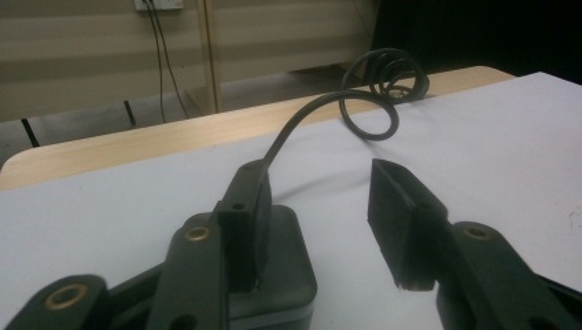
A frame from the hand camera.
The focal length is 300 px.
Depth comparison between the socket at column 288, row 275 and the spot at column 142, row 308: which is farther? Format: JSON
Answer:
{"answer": "socket at column 288, row 275"}
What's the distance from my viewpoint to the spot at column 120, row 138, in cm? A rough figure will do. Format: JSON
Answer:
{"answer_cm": 34}
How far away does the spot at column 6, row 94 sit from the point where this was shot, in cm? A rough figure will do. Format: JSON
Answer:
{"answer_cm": 106}
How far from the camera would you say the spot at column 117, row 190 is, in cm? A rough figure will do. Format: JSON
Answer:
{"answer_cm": 25}
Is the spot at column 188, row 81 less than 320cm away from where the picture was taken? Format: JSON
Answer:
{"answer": true}
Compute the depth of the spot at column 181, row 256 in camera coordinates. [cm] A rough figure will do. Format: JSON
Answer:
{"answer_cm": 6}
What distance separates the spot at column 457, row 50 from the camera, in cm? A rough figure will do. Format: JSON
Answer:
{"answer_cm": 119}
